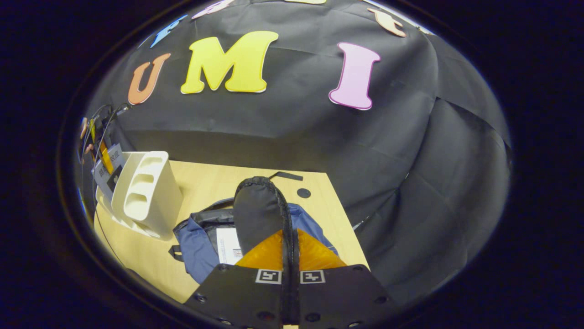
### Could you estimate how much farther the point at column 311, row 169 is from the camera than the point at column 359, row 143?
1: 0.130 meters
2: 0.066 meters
1

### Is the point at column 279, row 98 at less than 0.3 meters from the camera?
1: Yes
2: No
2

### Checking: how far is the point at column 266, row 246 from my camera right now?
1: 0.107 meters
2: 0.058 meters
1

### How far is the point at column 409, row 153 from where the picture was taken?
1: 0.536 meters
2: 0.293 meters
1

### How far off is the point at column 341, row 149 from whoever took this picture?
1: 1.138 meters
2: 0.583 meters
2

